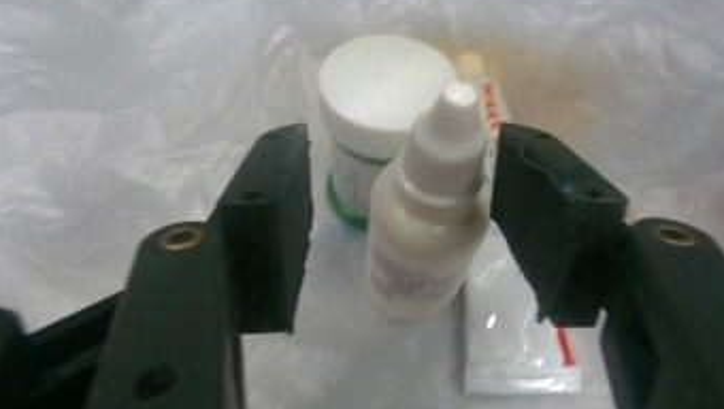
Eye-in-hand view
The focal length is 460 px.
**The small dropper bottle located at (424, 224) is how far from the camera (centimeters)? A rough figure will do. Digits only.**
10

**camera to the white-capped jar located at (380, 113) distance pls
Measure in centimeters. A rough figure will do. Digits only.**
13

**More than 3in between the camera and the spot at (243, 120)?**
Yep

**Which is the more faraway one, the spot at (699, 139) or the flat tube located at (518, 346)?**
spot at (699, 139)

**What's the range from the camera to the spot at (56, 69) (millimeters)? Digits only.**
203

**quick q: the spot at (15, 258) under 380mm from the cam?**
Yep

